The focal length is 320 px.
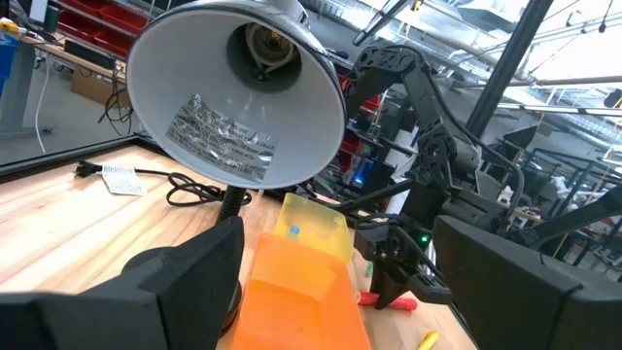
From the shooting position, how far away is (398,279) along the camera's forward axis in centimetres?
44.8

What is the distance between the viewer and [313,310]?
0.42 meters

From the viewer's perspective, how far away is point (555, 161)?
411.9 centimetres

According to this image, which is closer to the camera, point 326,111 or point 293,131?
point 326,111

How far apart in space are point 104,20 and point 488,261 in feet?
14.76

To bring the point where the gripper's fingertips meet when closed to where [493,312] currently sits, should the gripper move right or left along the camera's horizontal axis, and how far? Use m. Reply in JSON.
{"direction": "right", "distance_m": 0.035}

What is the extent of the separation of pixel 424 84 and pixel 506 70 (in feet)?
1.19

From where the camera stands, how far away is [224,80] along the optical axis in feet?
0.83

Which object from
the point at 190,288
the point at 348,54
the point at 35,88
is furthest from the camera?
the point at 348,54

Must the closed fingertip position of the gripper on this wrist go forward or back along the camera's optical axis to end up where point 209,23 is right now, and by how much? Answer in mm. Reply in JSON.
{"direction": "forward", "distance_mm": 76}

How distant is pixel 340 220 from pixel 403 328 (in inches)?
8.93

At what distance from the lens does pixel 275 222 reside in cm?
64.4

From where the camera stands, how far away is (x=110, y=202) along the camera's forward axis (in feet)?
1.53

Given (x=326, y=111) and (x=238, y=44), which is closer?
(x=326, y=111)

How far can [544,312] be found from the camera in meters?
0.06

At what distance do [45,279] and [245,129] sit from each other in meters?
0.25

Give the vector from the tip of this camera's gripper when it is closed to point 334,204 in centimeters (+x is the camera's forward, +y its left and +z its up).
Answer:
(69.3, -4.4, -4.8)

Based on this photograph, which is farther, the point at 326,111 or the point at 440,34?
the point at 440,34

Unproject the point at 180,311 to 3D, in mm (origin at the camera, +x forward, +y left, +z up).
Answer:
(65, 28, -28)

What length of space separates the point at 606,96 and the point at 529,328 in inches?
198.86

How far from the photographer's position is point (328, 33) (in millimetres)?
4691

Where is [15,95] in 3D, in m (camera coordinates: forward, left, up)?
(2.267, 2.167, 0.598)

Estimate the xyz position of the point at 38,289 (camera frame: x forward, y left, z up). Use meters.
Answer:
(0.286, 0.253, -0.102)

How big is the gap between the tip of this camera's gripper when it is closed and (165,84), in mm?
164

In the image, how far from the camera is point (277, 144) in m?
0.25

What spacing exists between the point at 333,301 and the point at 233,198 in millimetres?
192

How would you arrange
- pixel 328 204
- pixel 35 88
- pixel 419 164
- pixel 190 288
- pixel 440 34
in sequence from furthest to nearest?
pixel 440 34 → pixel 35 88 → pixel 328 204 → pixel 419 164 → pixel 190 288
